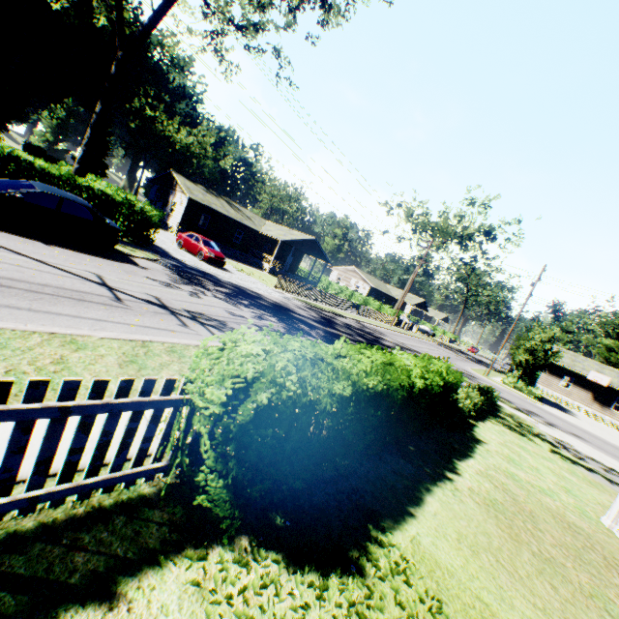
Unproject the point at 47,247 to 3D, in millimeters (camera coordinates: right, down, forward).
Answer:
(-8387, -2000, 9922)

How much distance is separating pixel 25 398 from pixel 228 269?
78.8 feet

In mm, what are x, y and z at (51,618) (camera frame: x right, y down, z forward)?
(-1695, 2032, 2035)

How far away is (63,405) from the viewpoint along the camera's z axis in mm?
2309

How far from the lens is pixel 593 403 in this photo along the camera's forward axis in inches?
1420

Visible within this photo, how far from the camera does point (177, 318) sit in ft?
28.4

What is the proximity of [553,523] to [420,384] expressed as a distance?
4069 millimetres

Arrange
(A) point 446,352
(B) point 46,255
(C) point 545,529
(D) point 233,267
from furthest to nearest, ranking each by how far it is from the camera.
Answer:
(A) point 446,352 → (D) point 233,267 → (B) point 46,255 → (C) point 545,529

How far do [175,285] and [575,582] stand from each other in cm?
1303

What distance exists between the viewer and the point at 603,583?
511 centimetres

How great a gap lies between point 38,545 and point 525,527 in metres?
7.37

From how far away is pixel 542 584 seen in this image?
444 cm

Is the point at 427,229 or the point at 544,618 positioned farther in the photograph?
the point at 427,229

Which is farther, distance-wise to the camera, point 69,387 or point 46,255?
point 46,255

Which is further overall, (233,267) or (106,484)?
(233,267)

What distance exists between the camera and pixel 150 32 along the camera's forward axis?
48.6 ft

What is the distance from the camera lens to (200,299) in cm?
1181

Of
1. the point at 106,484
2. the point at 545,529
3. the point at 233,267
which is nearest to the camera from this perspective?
the point at 106,484

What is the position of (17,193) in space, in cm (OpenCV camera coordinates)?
(-925, -367, 982)

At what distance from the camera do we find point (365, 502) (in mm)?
4371

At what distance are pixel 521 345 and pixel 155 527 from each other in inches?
1364

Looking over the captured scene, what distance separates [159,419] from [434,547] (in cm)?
403

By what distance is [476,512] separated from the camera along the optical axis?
219 inches
